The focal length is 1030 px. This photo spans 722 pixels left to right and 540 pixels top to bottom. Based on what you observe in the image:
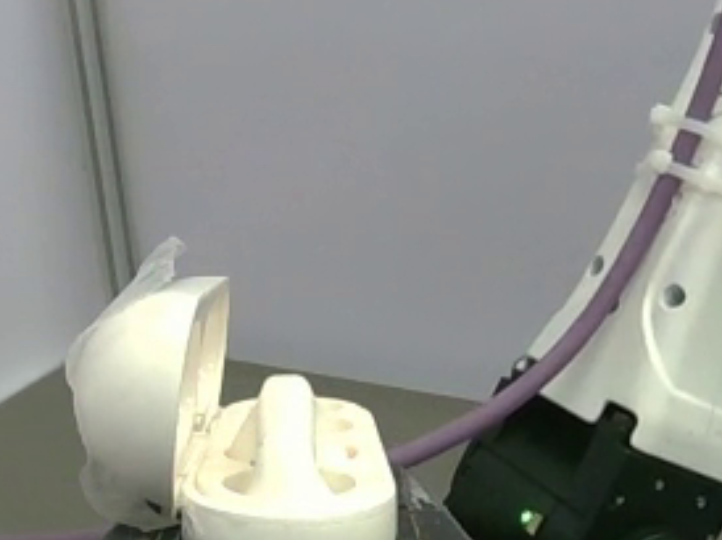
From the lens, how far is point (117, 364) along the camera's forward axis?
0.107 meters

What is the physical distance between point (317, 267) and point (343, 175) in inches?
3.83

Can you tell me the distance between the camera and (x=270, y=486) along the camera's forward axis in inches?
4.21

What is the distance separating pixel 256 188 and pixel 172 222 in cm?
11.3

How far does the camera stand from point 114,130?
3.415 ft

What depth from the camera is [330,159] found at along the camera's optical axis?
0.946 meters

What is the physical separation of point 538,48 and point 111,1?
0.421 m

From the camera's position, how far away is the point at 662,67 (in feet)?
2.616

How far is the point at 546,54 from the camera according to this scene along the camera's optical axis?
83.2 centimetres

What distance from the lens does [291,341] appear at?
3.374 ft

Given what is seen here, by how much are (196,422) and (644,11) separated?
74.0 cm

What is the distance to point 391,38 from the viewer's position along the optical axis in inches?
34.82

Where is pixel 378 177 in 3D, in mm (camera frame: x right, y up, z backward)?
(14, 80, -929)

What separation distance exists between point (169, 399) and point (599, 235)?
0.782 meters

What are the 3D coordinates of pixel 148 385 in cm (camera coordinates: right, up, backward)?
(-2.2, -1.2, -10.6)

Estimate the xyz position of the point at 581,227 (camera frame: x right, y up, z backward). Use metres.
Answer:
(0.178, 0.033, -0.861)

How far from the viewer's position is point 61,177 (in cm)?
101.1
